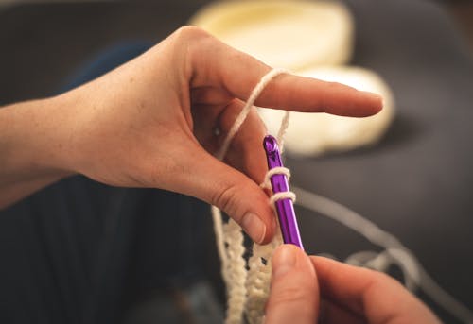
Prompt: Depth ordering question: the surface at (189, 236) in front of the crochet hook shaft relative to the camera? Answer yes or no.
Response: no

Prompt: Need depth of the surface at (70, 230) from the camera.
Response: 0.357 metres

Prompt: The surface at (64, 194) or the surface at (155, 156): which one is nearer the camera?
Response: the surface at (155, 156)

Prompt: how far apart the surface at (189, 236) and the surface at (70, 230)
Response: 0.075 metres

